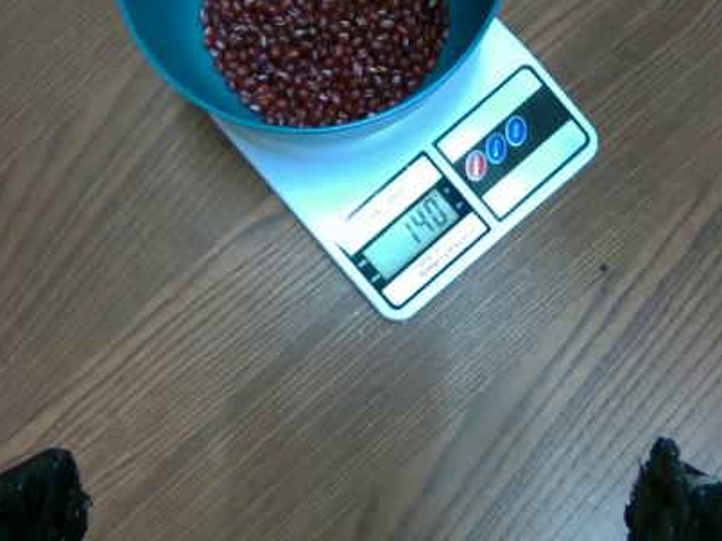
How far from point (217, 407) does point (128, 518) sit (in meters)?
0.080

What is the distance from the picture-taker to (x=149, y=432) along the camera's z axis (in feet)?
1.079

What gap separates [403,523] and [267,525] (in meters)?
0.075

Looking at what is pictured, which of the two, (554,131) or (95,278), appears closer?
(554,131)

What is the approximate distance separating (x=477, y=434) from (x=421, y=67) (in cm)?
19.5

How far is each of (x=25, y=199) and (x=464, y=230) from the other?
25.8 cm

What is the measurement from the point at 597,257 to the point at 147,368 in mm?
261

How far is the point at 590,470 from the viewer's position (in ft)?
1.022

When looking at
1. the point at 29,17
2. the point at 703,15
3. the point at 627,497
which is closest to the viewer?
the point at 627,497

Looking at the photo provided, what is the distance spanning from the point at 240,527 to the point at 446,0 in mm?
300

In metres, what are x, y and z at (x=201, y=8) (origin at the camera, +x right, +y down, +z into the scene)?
(-0.081, -0.134, 0.299)

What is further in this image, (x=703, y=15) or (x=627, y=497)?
(x=703, y=15)

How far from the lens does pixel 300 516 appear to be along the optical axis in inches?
12.55

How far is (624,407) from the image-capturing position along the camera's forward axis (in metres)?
0.314

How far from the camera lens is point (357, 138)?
304 millimetres

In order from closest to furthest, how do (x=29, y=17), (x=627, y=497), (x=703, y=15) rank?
(x=627, y=497) → (x=703, y=15) → (x=29, y=17)

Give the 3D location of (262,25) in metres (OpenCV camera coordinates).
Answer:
(-0.049, -0.122, 0.291)

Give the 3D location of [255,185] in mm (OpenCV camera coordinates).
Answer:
(-61, -49, 339)

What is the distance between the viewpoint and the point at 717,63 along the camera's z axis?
0.328 m

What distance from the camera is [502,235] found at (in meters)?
0.313

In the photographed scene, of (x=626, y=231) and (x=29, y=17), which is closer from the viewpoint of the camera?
(x=626, y=231)

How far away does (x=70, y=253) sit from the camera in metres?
0.342

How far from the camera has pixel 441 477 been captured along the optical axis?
0.316 metres
